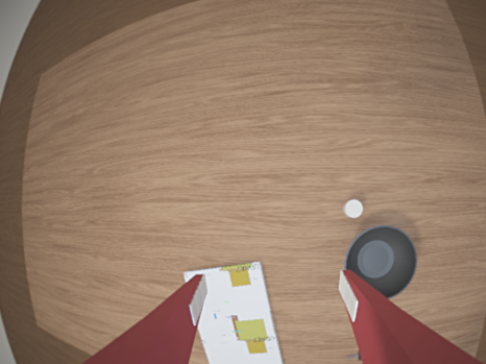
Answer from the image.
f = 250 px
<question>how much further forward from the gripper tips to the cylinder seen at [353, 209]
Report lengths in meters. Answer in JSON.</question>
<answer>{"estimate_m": 0.257}</answer>
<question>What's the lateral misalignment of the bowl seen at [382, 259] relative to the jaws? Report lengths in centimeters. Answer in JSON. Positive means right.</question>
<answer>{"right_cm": 19.1}</answer>
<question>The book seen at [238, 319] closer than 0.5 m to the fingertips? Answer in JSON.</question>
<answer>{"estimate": true}</answer>
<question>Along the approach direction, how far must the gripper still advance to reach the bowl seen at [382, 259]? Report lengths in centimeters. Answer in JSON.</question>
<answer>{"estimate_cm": 24.8}</answer>
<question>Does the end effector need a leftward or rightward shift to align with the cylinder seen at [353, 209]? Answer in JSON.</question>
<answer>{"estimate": "right"}</answer>
